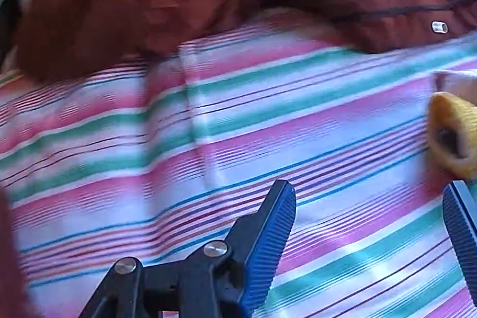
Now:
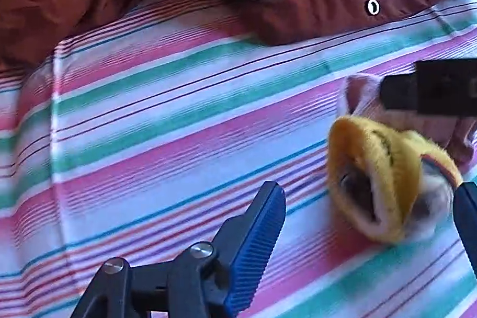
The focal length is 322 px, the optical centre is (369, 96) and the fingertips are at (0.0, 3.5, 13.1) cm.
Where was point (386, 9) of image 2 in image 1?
[448, 28]
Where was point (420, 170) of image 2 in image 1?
out of view
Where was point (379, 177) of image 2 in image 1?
[463, 129]
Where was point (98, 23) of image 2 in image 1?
[221, 29]
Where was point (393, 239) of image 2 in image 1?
[473, 172]
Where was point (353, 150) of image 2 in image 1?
[444, 114]
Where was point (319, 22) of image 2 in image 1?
[403, 38]
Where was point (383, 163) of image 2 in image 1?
[465, 120]
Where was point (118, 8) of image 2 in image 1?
[239, 19]
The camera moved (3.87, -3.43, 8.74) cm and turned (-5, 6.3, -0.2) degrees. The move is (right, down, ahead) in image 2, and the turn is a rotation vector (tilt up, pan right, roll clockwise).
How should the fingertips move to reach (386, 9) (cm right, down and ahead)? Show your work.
Same point in image 1: (448, 28)
Lens distortion: too large to triangulate
Depth by eye ≈ 27.6 cm
Right of the camera ≈ 1.5 cm
Down from the camera ≈ -7.7 cm
Offset = (right, down, depth) − fingertips = (1.5, -7.7, 27.6) − (0.0, 3.5, 13.1) = (1.5, -11.2, 14.5) cm
Between the fingers? no
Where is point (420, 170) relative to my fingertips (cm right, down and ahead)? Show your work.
Same point in image 1: out of view, so can't triangulate
Depth by eye ≈ 14.5 cm
Right of the camera = (x − centre x) × depth / focal length = (420 − 369) × 14.5 / 322 = 2.3 cm
Down from the camera = (y − centre y) × depth / focal length = (170 − 96) × 14.5 / 322 = 3.3 cm
Offset = (right, down, depth) − fingertips = (2.3, 3.3, 14.5) − (0.0, 3.5, 13.1) = (2.3, -0.2, 1.4) cm
Between the fingers? maybe
